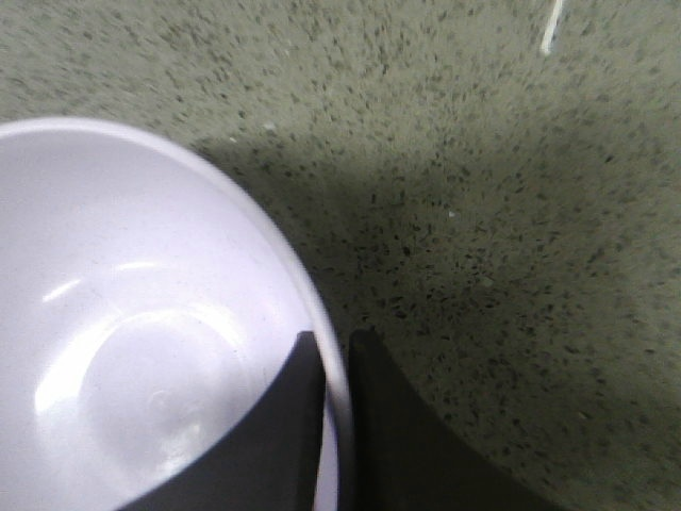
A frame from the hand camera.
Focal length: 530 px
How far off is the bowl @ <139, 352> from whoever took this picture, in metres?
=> 0.148 metres, roughly.
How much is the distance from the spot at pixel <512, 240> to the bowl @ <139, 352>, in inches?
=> About 4.6 inches apart.
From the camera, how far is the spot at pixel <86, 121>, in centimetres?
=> 11.8 centimetres or so.
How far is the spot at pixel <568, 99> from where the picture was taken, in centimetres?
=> The spot at pixel <568, 99> sits about 17.7 centimetres away.
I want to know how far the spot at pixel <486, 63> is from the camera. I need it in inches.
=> 7.2 inches.
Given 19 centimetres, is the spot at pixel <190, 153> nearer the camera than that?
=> Yes
